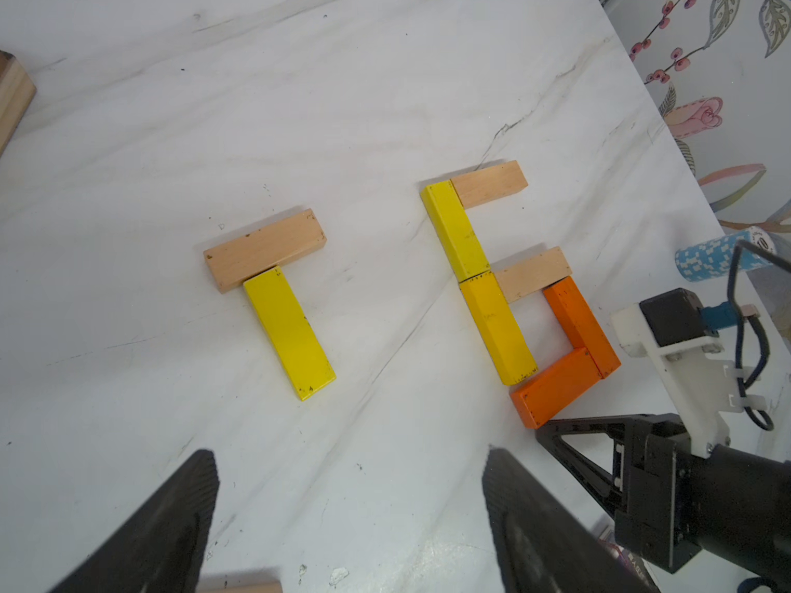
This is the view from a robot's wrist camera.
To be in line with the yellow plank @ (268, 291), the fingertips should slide 2.4 in left.
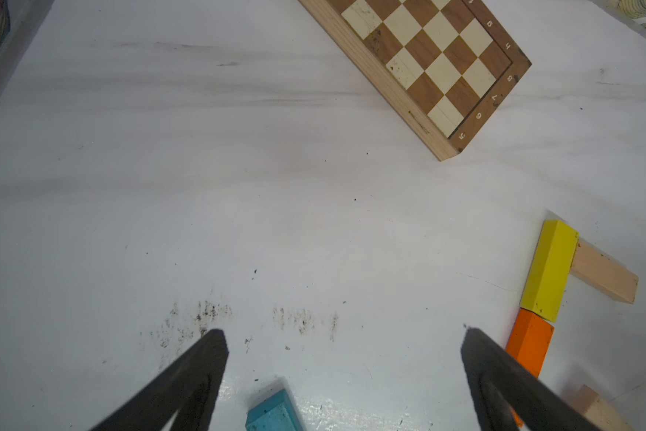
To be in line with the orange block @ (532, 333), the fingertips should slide 6.7 in right.
